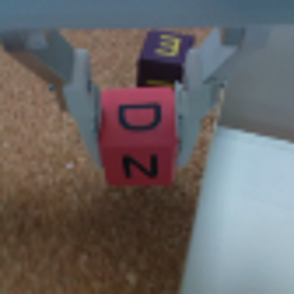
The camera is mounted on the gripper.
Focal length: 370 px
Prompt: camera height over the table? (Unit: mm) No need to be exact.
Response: 174

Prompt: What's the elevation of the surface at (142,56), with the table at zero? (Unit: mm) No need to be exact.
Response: 35

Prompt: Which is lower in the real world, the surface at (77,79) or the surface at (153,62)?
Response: surface at (153,62)

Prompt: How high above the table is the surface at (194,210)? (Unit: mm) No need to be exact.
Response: 0

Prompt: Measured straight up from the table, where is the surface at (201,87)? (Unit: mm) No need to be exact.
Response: 84

